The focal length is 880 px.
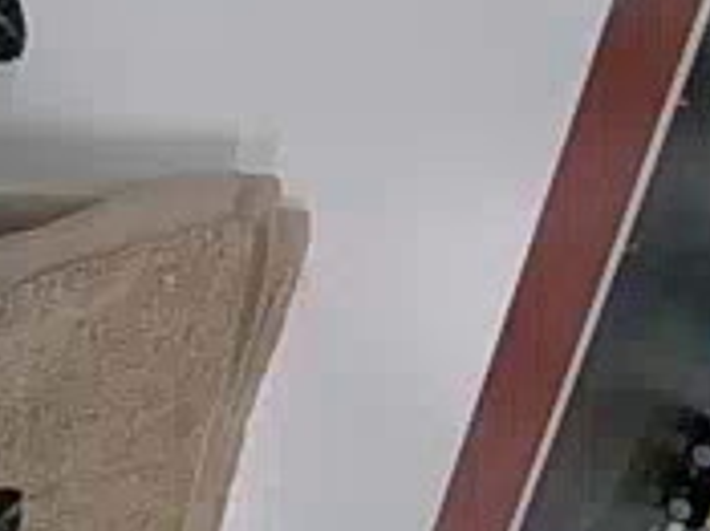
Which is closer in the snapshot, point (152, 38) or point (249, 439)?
point (152, 38)

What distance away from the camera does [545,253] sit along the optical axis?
274.7 centimetres

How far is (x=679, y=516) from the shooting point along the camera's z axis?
5275 millimetres

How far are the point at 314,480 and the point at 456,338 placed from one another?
0.097 metres

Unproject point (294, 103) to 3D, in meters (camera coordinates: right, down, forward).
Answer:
(-0.019, -0.050, 0.272)

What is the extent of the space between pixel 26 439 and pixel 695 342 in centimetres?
454.2

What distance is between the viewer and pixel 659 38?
2628 millimetres

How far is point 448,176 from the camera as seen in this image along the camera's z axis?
0.358 meters

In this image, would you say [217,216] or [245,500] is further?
[245,500]

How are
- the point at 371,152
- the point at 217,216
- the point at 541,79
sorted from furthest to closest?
1. the point at 541,79
2. the point at 371,152
3. the point at 217,216

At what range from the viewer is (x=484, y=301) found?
428 mm

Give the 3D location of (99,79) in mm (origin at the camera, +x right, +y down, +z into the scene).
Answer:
(-63, -46, 217)

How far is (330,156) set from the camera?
0.971 feet

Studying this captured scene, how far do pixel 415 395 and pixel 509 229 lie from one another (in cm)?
9.0

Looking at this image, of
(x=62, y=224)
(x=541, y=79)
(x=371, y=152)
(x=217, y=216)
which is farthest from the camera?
(x=541, y=79)

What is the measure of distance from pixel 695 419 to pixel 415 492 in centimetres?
508.5

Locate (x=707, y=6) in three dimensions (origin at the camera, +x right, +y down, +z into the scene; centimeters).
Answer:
(111.8, -82.2, 275.7)

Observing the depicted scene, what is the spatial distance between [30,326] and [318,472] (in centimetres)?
17.6

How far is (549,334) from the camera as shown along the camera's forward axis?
9.851 feet

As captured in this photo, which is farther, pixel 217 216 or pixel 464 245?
pixel 464 245

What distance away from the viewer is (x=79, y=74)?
213mm

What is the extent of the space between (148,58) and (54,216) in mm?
47

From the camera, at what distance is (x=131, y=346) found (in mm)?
262
